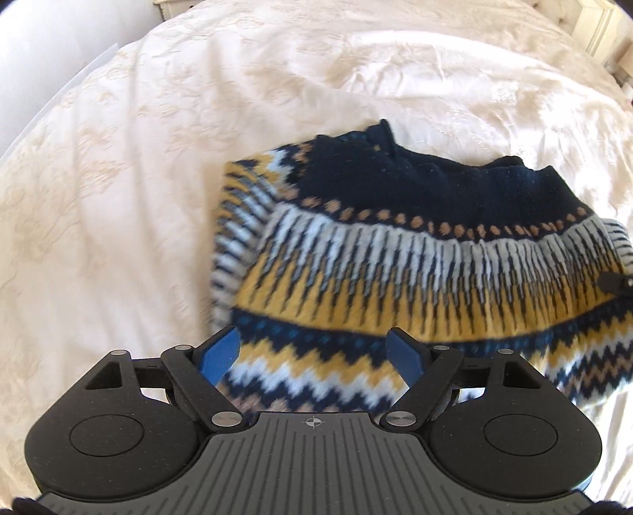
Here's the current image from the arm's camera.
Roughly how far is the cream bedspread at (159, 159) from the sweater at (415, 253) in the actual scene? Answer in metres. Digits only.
0.26
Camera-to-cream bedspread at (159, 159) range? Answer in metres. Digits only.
0.26
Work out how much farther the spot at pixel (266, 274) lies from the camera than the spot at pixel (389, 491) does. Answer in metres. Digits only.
0.17
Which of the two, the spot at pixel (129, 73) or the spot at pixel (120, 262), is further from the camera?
spot at pixel (129, 73)
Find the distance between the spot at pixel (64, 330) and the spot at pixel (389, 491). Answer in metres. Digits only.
0.28
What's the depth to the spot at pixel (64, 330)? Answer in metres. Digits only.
0.19
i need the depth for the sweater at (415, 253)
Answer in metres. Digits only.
0.22
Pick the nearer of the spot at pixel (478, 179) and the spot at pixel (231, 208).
spot at pixel (231, 208)
